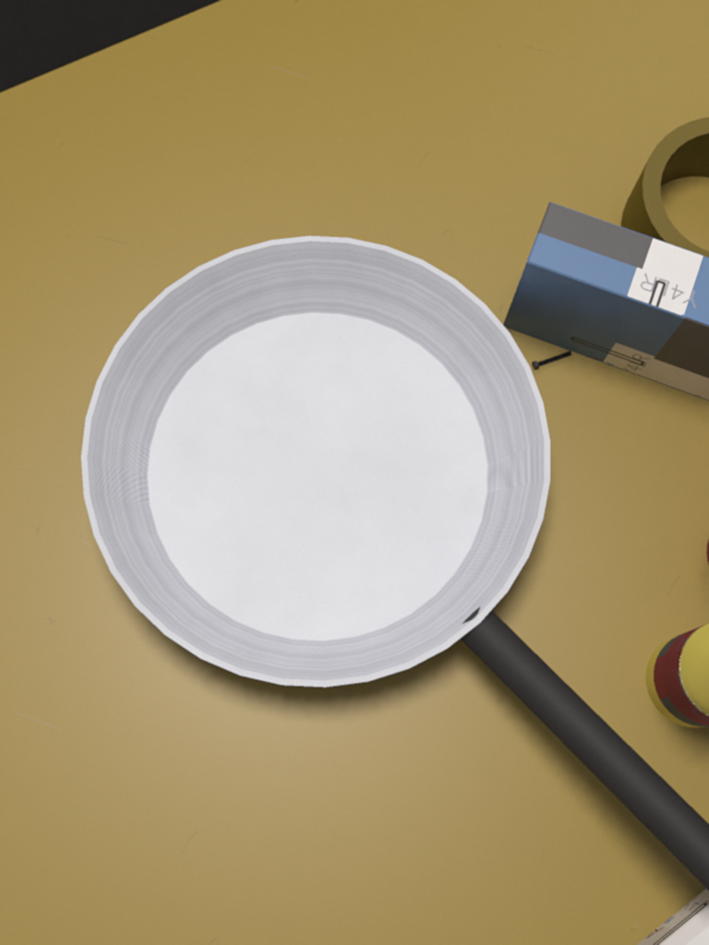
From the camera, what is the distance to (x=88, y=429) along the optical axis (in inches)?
22.31

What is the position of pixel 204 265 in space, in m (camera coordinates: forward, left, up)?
(0.592, 0.080, 0.111)

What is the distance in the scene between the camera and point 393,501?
0.602 meters

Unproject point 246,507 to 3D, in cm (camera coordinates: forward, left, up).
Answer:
(60.0, 5.9, -1.9)

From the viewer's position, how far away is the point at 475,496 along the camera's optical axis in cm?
60.4

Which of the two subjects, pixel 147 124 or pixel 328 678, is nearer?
pixel 328 678

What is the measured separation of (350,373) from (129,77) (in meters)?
0.234

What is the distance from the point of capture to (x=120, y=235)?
645mm

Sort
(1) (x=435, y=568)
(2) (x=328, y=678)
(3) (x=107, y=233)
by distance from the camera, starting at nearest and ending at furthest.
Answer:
(2) (x=328, y=678), (1) (x=435, y=568), (3) (x=107, y=233)

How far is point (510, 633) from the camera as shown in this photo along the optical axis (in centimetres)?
54.4

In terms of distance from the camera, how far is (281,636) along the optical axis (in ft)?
1.909

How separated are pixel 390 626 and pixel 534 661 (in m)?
0.083

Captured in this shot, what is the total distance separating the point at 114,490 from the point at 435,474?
17.2 cm

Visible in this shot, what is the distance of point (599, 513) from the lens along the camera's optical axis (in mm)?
607

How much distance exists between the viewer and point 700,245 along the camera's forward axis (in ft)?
2.133

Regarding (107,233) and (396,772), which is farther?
(107,233)

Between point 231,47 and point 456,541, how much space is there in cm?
33.6
